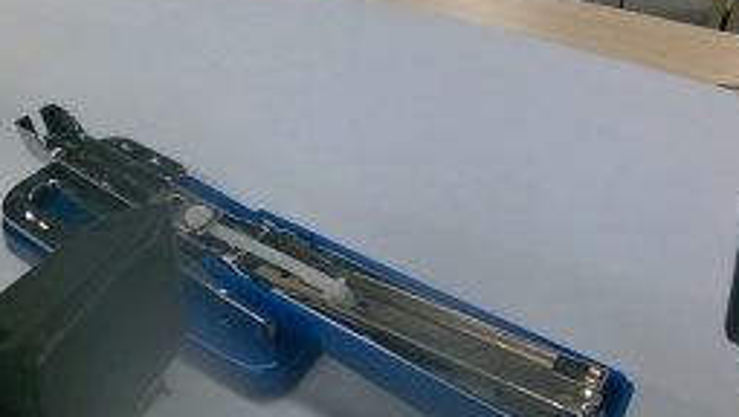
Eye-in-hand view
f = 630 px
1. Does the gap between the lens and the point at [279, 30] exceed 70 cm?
no
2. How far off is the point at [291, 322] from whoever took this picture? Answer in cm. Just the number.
16.8
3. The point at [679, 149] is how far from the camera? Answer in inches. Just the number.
9.7
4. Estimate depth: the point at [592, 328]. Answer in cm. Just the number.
18.8
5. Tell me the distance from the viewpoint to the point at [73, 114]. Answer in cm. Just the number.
29.7
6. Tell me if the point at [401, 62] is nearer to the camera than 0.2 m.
no
